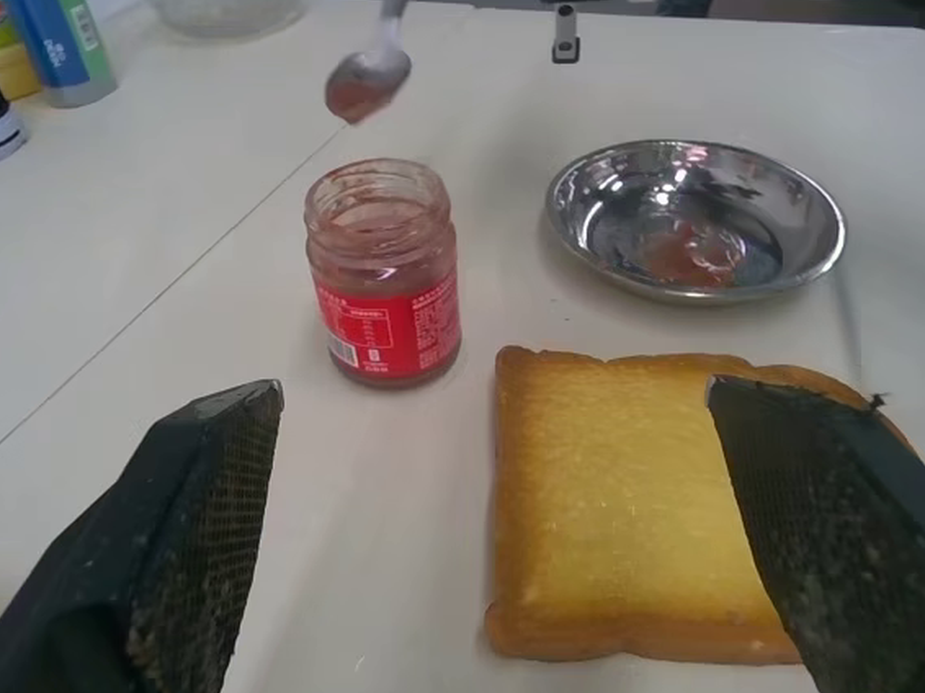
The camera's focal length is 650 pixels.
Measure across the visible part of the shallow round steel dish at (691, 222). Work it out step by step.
True size ≈ 13.3 cm
Edge pixels: (551, 222), (842, 222)
Size in the image = 842 - 551 = 291 px
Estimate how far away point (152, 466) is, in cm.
6.8
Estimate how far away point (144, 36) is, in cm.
64.5
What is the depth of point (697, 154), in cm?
35.0
